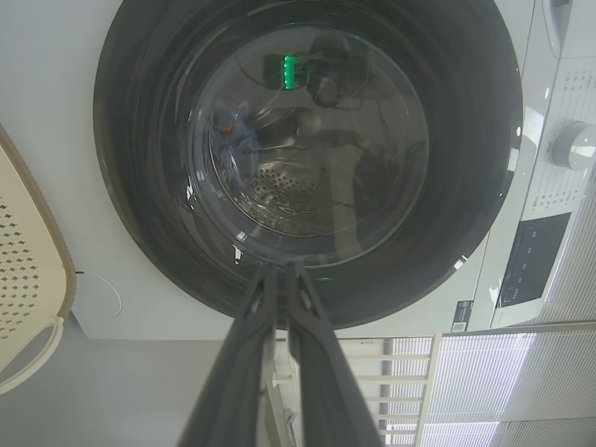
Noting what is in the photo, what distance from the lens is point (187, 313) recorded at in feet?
1.616

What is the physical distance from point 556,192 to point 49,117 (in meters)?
0.655

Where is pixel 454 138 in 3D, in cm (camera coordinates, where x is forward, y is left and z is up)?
(33.6, -17.1, 9.2)

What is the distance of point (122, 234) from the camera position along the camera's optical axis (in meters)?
0.434

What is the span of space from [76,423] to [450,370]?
1.867 meters

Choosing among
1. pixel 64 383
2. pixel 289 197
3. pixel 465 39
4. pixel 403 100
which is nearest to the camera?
pixel 465 39

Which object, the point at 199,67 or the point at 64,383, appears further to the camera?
the point at 64,383

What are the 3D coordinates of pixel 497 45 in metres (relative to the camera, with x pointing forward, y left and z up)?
(0.289, -0.188, 0.169)

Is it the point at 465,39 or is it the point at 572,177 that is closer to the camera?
the point at 465,39

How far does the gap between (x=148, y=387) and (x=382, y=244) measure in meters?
0.727

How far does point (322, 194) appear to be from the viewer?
0.420 metres

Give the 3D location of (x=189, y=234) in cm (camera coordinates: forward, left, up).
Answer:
(40.4, 14.6, -1.6)

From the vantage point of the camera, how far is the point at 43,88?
34.8 centimetres

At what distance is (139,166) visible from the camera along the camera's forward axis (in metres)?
0.358

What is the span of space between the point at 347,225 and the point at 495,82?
22.8 centimetres

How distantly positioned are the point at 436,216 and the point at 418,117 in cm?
12.0

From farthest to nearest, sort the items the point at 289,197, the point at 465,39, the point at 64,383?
1. the point at 64,383
2. the point at 289,197
3. the point at 465,39

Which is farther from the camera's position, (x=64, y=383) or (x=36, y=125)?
(x=64, y=383)

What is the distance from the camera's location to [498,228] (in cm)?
40.9

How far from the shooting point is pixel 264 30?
1.081 feet

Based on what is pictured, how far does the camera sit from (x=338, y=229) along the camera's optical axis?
434 mm

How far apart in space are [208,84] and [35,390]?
548 mm

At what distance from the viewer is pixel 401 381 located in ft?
5.876
